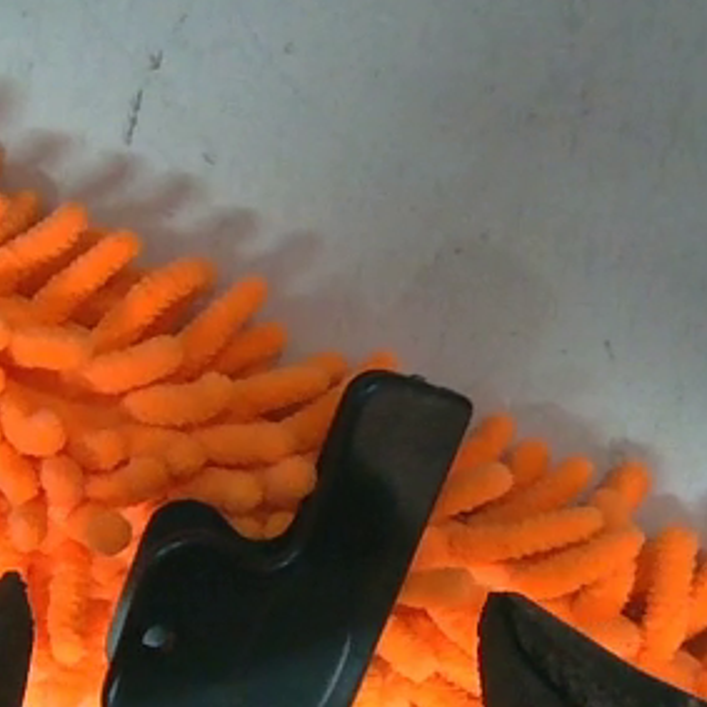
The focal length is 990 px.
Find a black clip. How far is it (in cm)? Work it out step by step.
Pixel: (243, 638)
Endpoints: (132, 567), (365, 664)
Size in pixels = √((365 - 132)² + (664 - 567)²) = 252 px
Physical size ≈ 4.3 cm
Distance from the camera = focal length · physical size / size in pixels = 990 · 4.3 / 252 = 16.9 cm
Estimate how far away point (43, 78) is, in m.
0.194
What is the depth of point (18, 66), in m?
0.194
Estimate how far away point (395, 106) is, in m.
0.181
